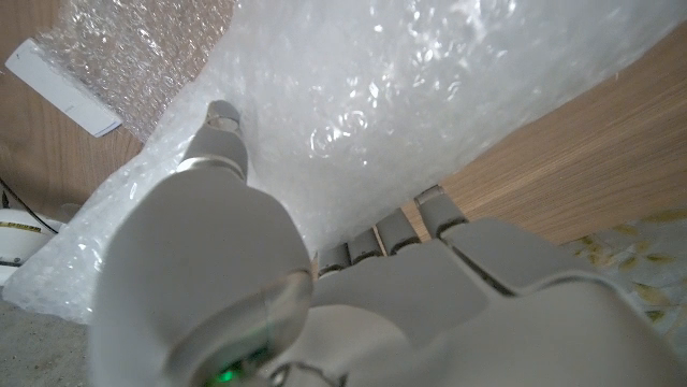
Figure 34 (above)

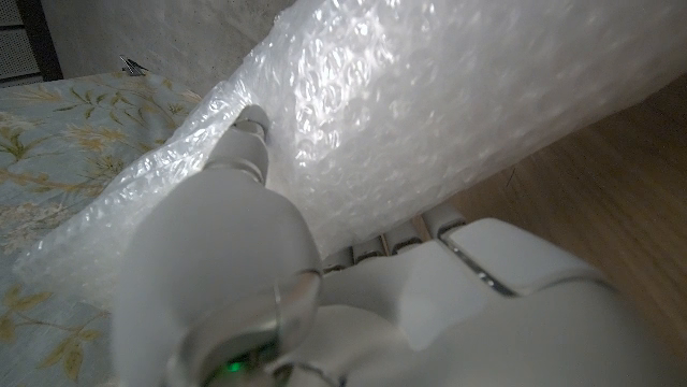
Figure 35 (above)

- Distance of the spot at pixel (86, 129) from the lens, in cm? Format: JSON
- {"estimate_cm": 53.5}
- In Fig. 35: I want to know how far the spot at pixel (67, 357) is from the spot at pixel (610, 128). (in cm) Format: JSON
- {"estimate_cm": 59.8}
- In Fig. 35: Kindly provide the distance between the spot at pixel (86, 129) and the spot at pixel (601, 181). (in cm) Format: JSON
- {"estimate_cm": 84.3}
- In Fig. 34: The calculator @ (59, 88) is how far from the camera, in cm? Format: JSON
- {"estimate_cm": 25.1}
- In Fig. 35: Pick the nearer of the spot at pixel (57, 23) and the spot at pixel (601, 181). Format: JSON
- {"estimate": "spot at pixel (601, 181)"}
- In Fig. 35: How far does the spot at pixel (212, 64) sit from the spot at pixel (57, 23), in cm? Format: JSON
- {"estimate_cm": 80.5}
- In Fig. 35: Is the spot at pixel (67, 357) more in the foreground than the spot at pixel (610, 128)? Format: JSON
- {"estimate": false}
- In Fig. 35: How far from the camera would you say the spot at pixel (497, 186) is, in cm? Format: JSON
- {"estimate_cm": 25.2}
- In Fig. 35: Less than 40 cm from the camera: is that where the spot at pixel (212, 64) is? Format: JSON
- {"estimate": false}
